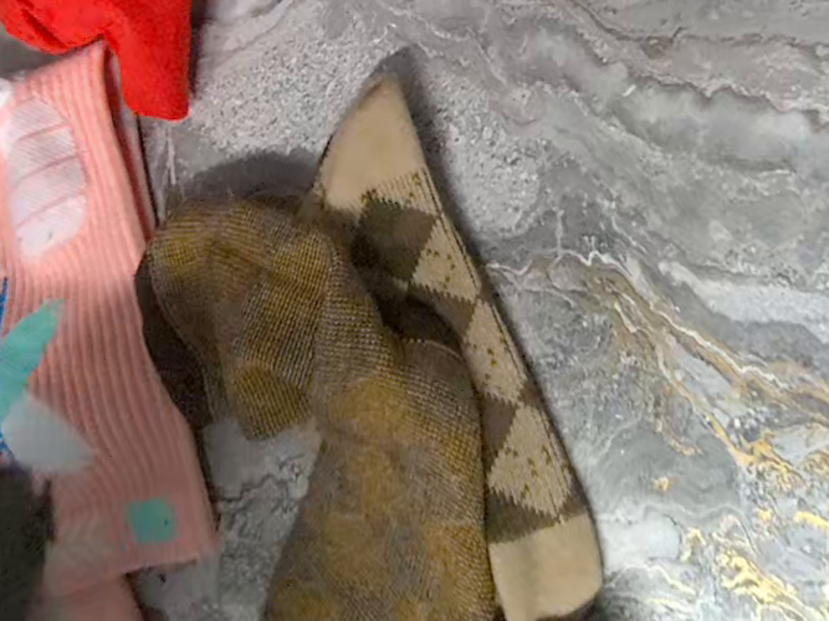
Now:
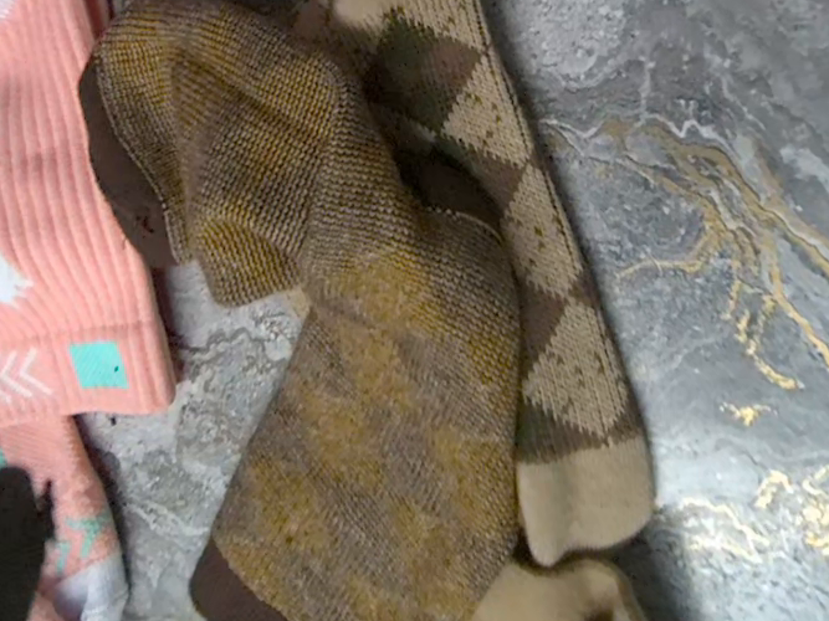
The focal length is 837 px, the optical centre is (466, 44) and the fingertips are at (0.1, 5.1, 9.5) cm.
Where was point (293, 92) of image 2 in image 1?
[298, 261]
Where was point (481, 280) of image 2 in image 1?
[446, 390]
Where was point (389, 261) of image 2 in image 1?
[376, 382]
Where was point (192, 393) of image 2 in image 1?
[229, 540]
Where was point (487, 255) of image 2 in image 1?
[451, 371]
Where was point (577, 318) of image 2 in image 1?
[526, 419]
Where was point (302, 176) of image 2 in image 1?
[308, 325]
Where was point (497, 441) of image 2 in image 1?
[470, 523]
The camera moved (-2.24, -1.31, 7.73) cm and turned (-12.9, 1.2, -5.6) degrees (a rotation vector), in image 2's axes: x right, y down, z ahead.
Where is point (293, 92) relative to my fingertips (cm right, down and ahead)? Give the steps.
Match in image 1: (298, 261)
Lens distortion: small, but non-square pixels can throw off triangulation
Depth: about 21.1 cm
Right of the camera = (x - centre x) * depth / focal length = (293 - 466) * 21.1 / 837 = -4.4 cm
Down from the camera = (y - centre y) * depth / focal length = (92 - 44) * 21.1 / 837 = 1.2 cm
From the fingertips = (right, down, depth) - fingertips = (-4.4, 1.2, 21.1) - (0.1, 5.1, 9.5) = (-4.5, -3.9, 11.6) cm
Would closing now pinch that exact spot? no
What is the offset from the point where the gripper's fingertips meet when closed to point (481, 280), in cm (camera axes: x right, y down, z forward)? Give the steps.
Match in image 1: (446, 390)
Lens distortion: small, but non-square pixels can throw off triangulation
Depth: about 20.0 cm
Right of the camera: about 0.4 cm
Down from the camera: about 5.3 cm
From the fingertips = (right, down, depth) - fingertips = (0.4, 5.3, 20.0) - (0.1, 5.1, 9.5) = (0.3, 0.2, 10.5) cm
Would closing now pinch that exact spot? no
